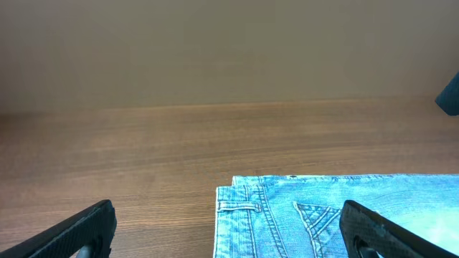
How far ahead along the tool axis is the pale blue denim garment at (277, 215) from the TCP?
12.7 cm

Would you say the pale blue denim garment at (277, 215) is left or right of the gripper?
right

